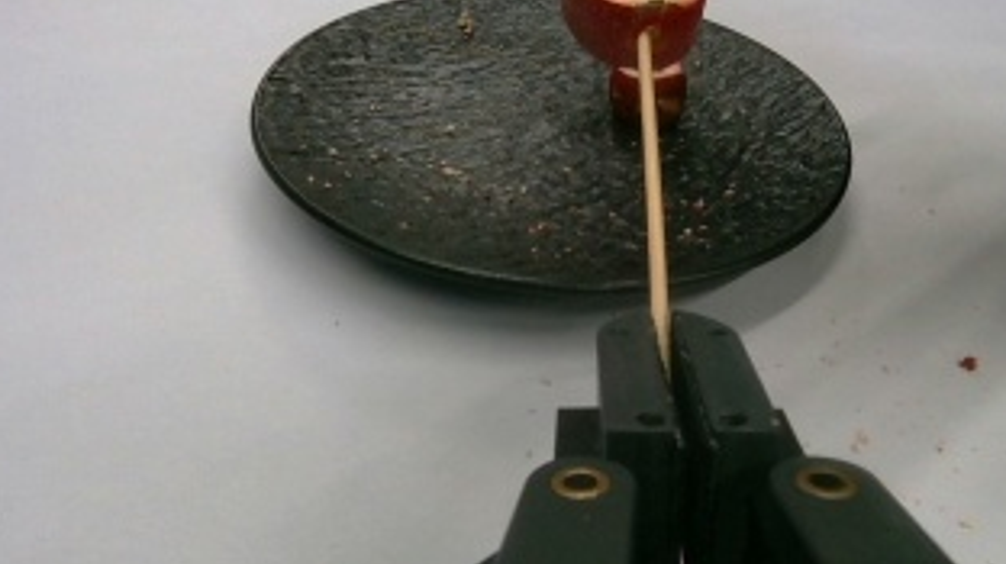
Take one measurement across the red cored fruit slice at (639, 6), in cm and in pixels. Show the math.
Actual size ≈ 3.7 cm
Opposite edges: (562, 6), (704, 6)
Size in the image = 704 − 562 = 142 px
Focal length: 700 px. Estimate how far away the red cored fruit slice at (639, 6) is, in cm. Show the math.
Depth = focal length × actual size / size in the image = 700 × 3.7 / 142 = 18.2 cm
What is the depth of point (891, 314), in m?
0.220
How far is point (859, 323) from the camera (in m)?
0.215
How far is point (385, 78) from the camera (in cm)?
26.7
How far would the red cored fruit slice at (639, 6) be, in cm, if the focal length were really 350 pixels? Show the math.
Depth = focal length × actual size / size in the image = 350 × 3.7 / 142 = 9.1 cm
